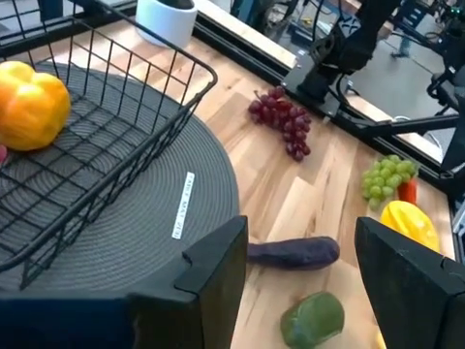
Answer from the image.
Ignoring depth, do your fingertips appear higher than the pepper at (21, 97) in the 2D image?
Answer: No.
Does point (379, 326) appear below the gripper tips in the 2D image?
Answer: Yes.
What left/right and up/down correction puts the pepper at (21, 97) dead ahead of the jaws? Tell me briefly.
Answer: You'd go 0.250m to the left and 0.027m up.
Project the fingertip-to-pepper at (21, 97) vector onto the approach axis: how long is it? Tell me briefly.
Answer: Roughly 0.199m.
